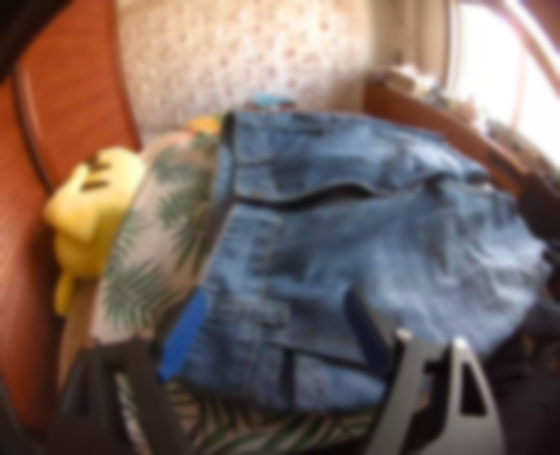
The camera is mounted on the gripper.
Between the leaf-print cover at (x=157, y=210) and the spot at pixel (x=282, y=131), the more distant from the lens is the spot at pixel (x=282, y=131).
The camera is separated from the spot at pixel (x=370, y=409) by 0.082 metres.
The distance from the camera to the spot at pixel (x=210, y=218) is 0.198 metres.
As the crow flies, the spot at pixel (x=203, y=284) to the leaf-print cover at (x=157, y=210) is 0.144 metres.
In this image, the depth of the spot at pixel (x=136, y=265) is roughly 0.171 metres.
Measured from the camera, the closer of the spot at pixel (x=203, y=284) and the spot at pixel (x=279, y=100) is the spot at pixel (x=203, y=284).
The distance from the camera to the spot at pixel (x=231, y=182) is 0.230 metres.
